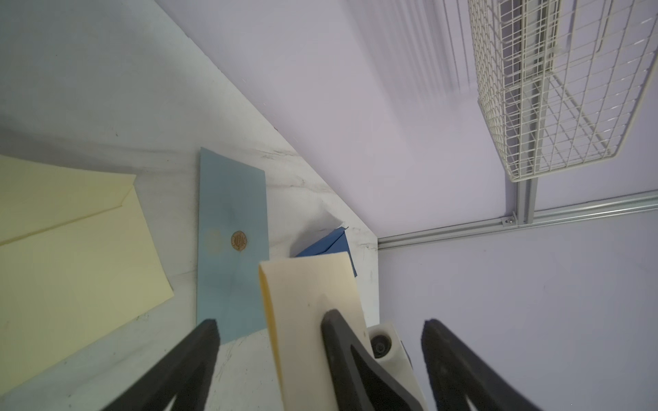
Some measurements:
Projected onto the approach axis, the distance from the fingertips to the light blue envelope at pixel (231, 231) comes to 20 cm.
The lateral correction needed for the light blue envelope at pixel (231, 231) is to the left.
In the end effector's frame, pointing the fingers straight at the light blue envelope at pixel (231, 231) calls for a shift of 12 cm left and 8 cm down.
